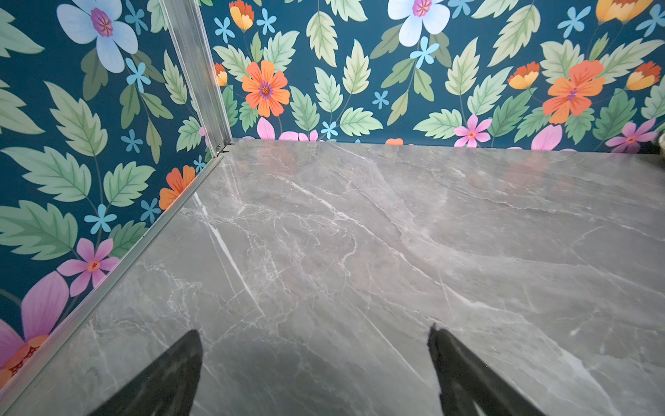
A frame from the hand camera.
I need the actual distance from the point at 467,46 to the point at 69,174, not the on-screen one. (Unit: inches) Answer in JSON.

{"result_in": 21.3}

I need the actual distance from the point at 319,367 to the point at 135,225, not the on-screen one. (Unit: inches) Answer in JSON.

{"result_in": 11.9}

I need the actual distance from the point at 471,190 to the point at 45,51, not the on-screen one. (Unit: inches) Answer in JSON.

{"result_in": 19.1}

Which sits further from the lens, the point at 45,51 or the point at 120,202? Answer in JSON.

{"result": "point at 120,202"}

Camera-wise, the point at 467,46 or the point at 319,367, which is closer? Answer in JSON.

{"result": "point at 319,367"}

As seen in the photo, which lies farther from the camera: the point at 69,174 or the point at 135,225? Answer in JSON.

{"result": "point at 135,225"}

